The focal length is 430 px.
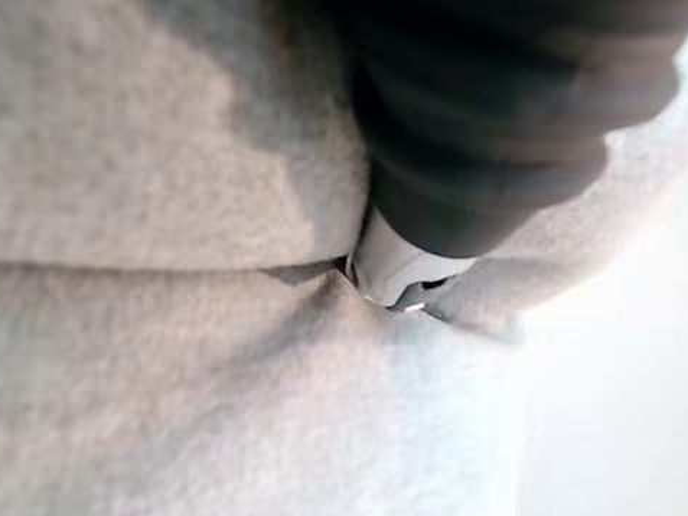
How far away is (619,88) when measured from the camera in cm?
5.7

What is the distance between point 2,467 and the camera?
7.5 cm

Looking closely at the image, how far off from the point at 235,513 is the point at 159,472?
16mm

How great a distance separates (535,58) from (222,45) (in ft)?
0.14

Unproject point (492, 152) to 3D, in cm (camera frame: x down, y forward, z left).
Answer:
(-1.6, 6.5, -2.2)

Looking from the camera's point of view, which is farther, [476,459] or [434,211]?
[476,459]

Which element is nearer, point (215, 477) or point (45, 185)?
point (45, 185)

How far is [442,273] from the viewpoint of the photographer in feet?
0.25

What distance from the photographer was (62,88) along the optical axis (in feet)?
0.18

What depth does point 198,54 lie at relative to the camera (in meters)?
0.06

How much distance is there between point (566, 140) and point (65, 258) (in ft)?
0.26

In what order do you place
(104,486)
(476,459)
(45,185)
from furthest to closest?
(476,459) > (104,486) > (45,185)

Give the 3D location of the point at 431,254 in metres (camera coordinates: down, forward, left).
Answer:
(-0.001, 0.073, -0.015)

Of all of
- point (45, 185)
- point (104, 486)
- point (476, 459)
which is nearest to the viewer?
point (45, 185)

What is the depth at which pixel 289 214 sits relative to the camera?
0.237ft

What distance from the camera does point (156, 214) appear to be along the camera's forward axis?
68 millimetres

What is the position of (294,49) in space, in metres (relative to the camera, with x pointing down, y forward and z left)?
(-0.032, 0.066, 0.008)

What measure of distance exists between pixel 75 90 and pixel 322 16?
37 millimetres

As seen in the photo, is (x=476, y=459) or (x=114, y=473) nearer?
(x=114, y=473)

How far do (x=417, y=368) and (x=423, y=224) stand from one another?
4.8cm

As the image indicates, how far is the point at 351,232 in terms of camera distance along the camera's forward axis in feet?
0.24

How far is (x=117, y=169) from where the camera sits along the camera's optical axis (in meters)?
0.06

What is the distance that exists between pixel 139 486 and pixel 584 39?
0.10 metres
